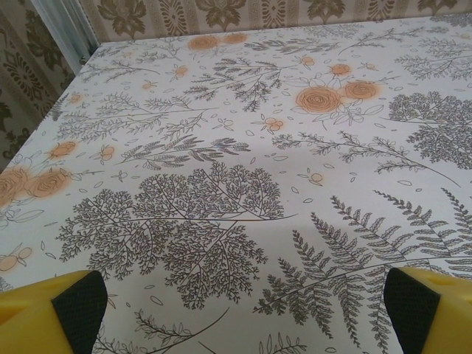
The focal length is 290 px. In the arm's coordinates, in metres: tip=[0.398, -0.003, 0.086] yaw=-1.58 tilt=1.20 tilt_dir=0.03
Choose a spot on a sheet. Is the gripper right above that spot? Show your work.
Sheet: pixel (245, 178)
Going straight down, the gripper lands at: (257, 337)
Error right in the picture ~ -0.003 m
Error up in the picture ~ 0.105 m
Picture right, in the arm's axes = (cos(yaw), sin(yaw)) = (cos(-1.58), sin(-1.58)) = (-0.009, -1.000)
Picture up, in the arm's axes = (-sin(yaw), cos(yaw)) = (1.000, -0.009)
Move = error right * picture right + error up * picture up = -0.003 * (-0.009, -1.000) + 0.105 * (1.000, -0.009) = (0.105, 0.002) m
Target = tip + move = (0.398, -0.003) + (0.105, 0.002) = (0.503, -0.001) m
Distance to move = sqrt(0.105**2 + 0.002**2) = 0.105 m
Lined up (within 0.02 m)? 0.105 >= 0.02, so no
